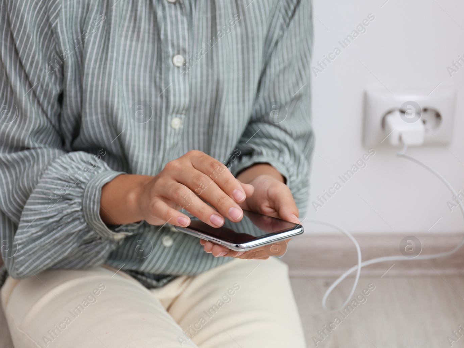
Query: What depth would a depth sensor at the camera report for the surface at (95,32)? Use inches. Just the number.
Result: 26.8
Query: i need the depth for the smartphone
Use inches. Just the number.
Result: 22.5
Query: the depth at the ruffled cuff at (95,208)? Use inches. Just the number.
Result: 24.5
